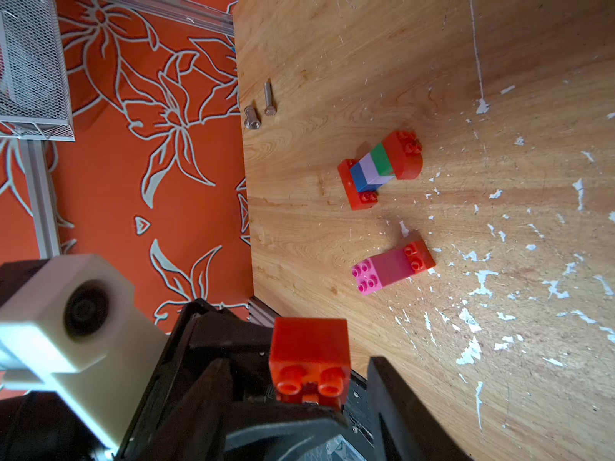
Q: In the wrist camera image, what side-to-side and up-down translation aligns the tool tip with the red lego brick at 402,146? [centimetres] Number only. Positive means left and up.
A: -11.1, +3.3
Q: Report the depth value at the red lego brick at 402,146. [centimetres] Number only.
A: 28.2
